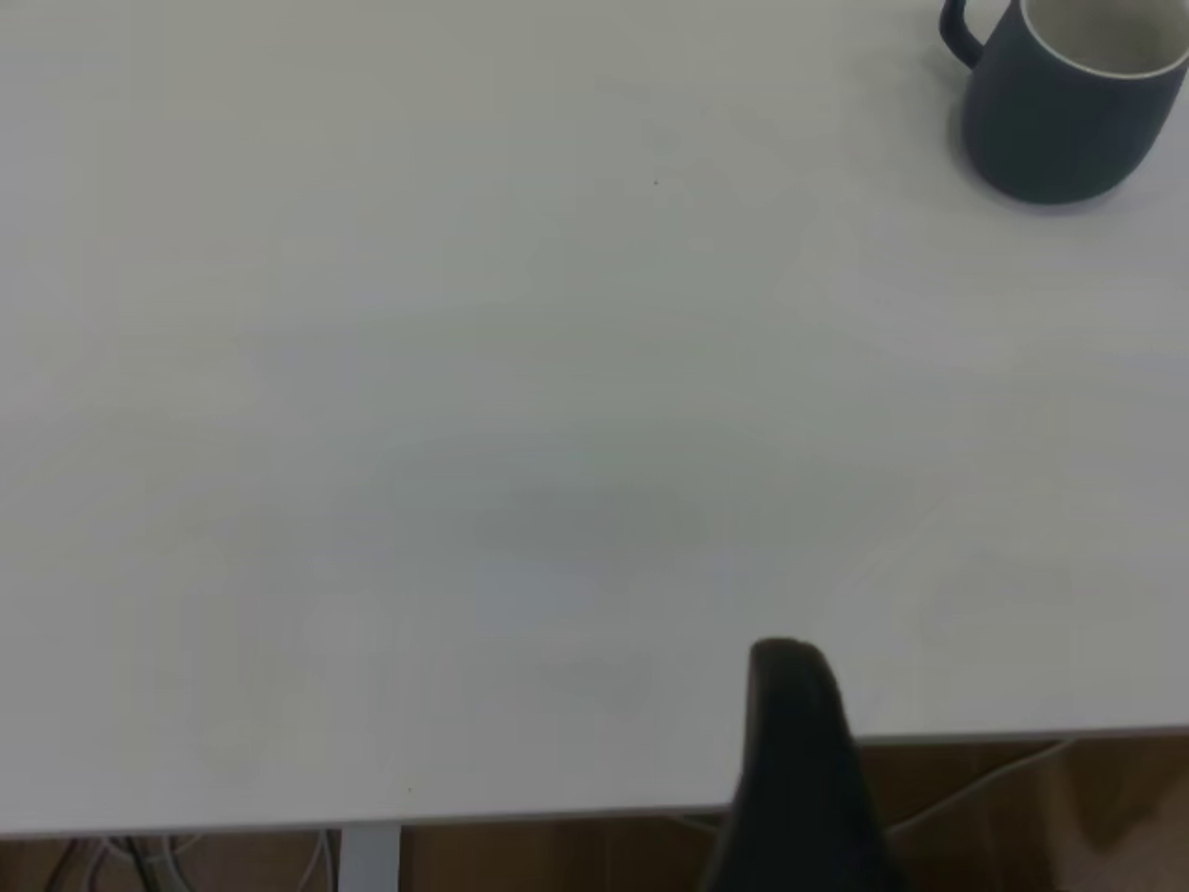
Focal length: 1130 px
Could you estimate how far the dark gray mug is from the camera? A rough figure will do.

Around 0.50 meters.

